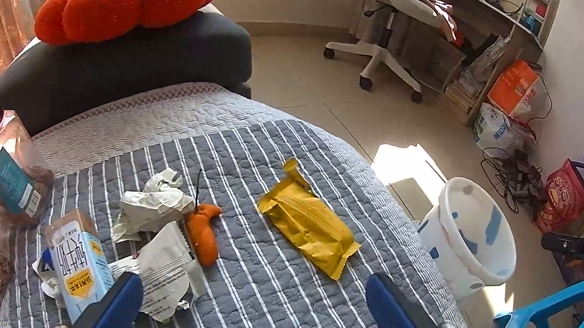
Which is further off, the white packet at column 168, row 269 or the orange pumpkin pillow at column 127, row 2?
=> The orange pumpkin pillow.
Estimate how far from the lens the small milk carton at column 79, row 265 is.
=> 18.8 centimetres.
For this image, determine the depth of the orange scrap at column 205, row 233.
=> 26.3 centimetres.
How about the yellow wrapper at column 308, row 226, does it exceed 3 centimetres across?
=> Yes.
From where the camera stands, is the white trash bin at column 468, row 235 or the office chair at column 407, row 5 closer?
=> The white trash bin.
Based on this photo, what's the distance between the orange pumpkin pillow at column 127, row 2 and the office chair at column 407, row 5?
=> 102.6 centimetres.
